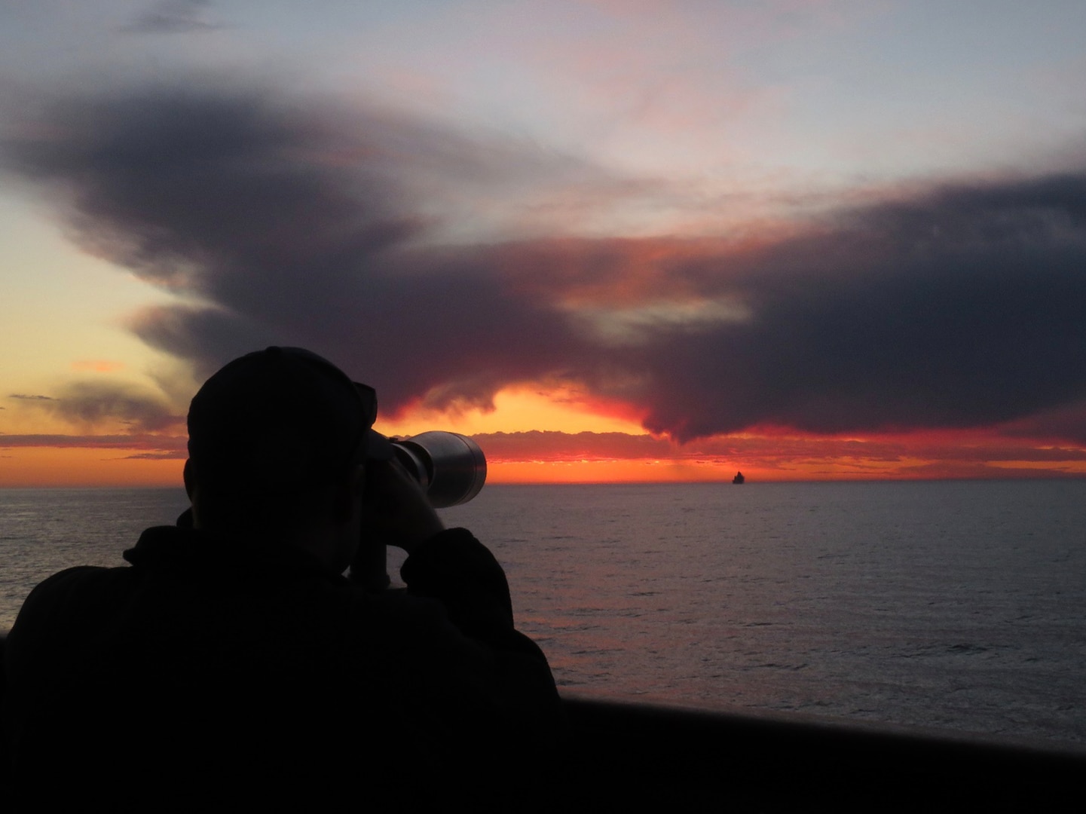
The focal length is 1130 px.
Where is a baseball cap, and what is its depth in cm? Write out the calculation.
Location: (281, 423)
Opposite edges: (190, 429), (374, 416)
Size in pixels = sqrt((374 - 190)^2 + (429 - 416)^2) = 184 px
Physical size: about 18.4 cm
Depth = focal length * physical size / size in pixels = 1130 * 18.4 / 184 = 113.0 cm
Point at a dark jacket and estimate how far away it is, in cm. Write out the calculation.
Location: (275, 679)
Opposite edges: (10, 679), (553, 683)
Size in pixels = sqrt((553 - 10)^2 + (683 - 679)^2) = 543 px
Physical size: about 51.2 cm
Depth = focal length * physical size / size in pixels = 1130 * 51.2 / 543 = 106.5 cm
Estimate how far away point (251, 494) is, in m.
1.12
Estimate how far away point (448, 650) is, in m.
1.10
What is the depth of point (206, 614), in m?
1.05
